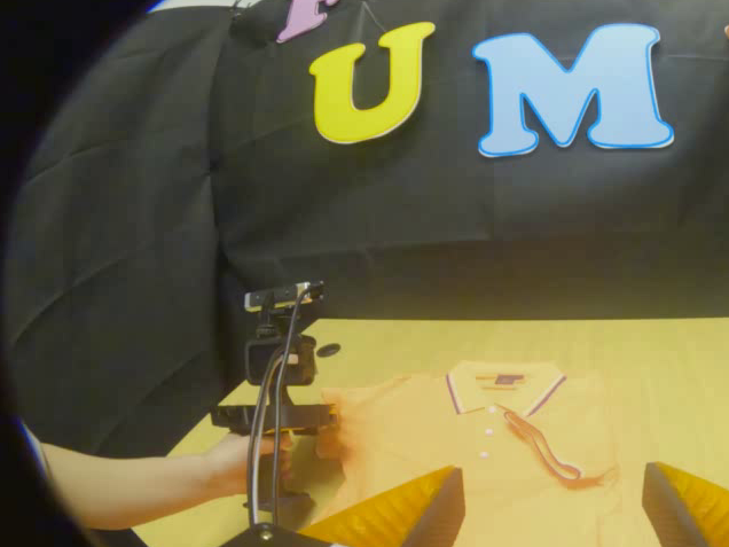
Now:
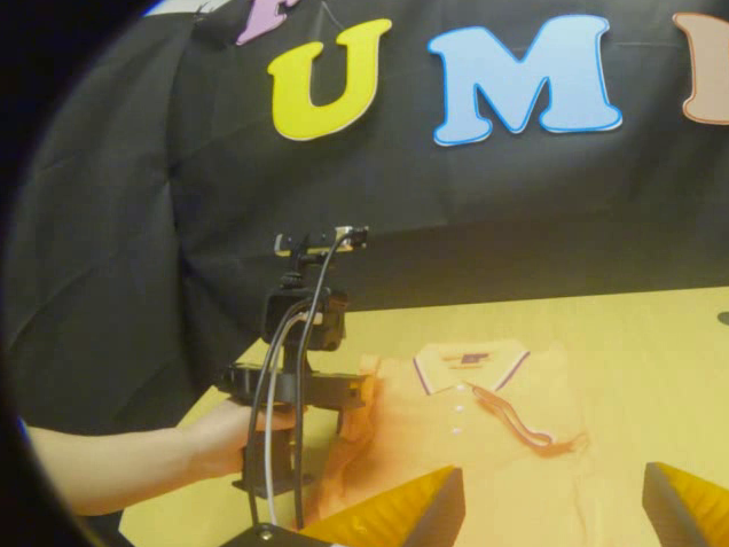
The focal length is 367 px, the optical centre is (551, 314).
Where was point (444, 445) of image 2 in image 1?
[470, 468]
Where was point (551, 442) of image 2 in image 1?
[580, 475]
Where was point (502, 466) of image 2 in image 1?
[527, 495]
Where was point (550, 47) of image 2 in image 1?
[599, 57]
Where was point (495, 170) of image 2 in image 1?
[542, 184]
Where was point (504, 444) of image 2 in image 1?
[531, 473]
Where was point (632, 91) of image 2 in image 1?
[684, 106]
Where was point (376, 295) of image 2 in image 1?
[414, 306]
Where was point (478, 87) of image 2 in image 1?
[525, 97]
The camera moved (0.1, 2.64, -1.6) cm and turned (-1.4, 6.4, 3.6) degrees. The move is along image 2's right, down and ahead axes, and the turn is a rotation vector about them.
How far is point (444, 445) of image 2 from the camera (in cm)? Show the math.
Match in image 1: (470, 468)
Lens distortion: too large to triangulate
Depth by eye ~ 37.6 cm
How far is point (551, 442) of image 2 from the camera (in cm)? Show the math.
Match in image 1: (580, 475)
Lens distortion: too large to triangulate
Depth by eye ~ 36.5 cm
